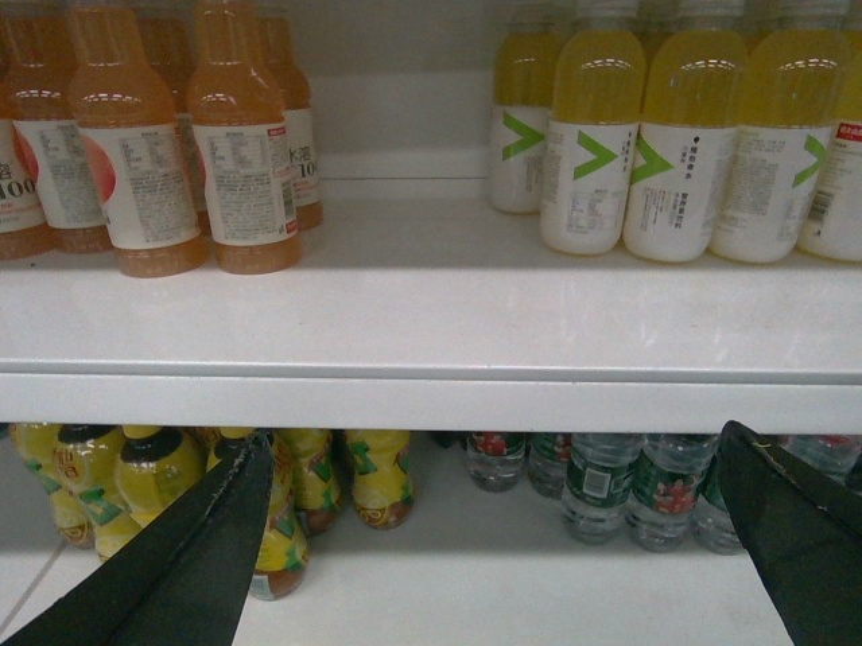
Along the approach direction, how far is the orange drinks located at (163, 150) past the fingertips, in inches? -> The orange drinks located at (163, 150): 12.2in.
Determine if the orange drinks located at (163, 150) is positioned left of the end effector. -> yes
